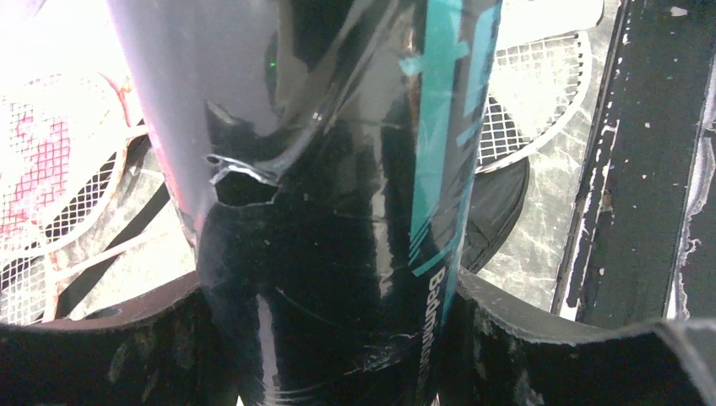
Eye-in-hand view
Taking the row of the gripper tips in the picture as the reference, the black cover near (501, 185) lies above it.
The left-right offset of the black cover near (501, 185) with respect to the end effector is 11.5 cm right.
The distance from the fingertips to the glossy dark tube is 10.1 cm.
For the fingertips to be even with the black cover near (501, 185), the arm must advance 10.7 cm.
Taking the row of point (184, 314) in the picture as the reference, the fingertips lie above it.
